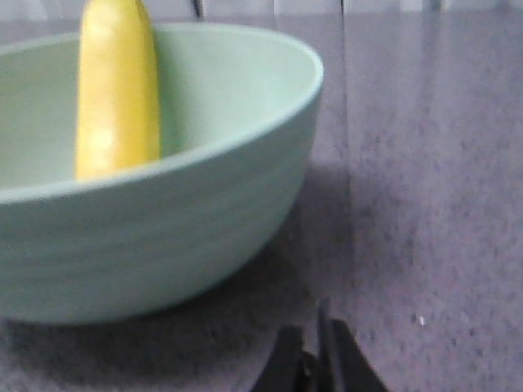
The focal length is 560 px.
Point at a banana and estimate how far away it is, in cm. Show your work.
Position in the image: (117, 127)
Edges: (79, 79), (157, 79)
Span in the image = 157 − 79 = 78 px
True span ≈ 3.8 cm
Depth = focal length × true span ÷ span in the image = 560 × 3.8 ÷ 78 = 27.3 cm
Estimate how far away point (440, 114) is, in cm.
42.6
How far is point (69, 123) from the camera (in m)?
0.324
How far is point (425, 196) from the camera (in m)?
0.325
